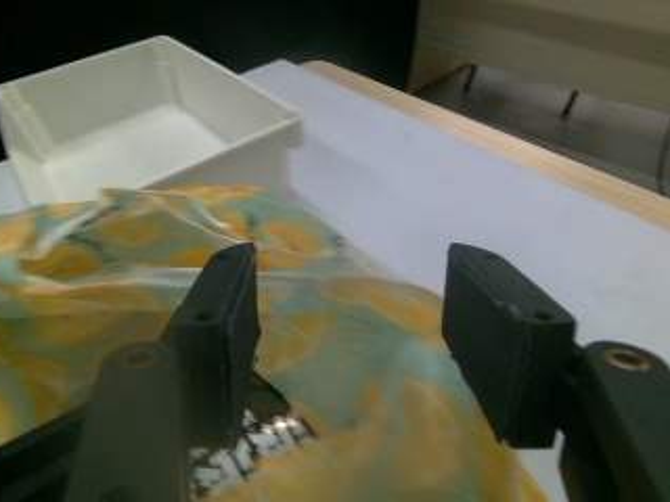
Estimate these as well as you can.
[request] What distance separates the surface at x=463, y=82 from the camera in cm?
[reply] It's 193.8 centimetres away.
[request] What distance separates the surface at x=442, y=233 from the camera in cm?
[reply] It's 35.8 centimetres away.
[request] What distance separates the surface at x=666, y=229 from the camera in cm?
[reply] It's 35.6 centimetres away.
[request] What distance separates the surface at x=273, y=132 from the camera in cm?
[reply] It's 33.8 centimetres away.
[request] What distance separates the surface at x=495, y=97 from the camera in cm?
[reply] It's 184.8 centimetres away.
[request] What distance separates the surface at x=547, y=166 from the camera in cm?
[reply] It's 43.8 centimetres away.
